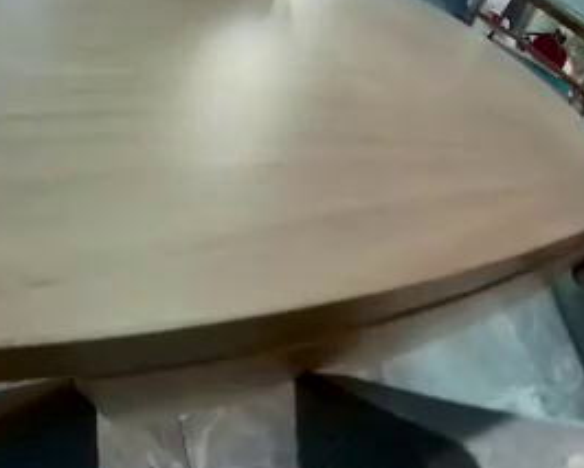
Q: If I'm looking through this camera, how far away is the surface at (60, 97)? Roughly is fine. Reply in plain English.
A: Depth: 4 centimeters.
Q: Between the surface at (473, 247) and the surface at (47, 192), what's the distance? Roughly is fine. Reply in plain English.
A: ~7 centimeters
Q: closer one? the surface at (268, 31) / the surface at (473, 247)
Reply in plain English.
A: That's the surface at (473, 247).
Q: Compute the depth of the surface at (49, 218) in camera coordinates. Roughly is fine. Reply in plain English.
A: The camera is 3 centimeters from the surface at (49, 218).
